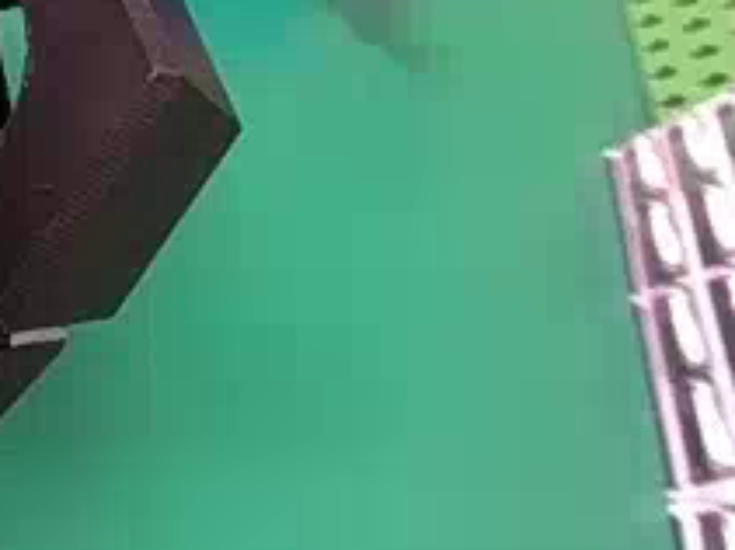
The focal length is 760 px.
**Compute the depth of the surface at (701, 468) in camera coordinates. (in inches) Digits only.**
20.2

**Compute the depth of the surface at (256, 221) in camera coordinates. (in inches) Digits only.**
12.1

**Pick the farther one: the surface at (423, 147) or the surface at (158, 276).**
surface at (423, 147)

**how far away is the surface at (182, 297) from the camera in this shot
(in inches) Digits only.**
10.5

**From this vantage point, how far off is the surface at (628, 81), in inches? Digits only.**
34.0

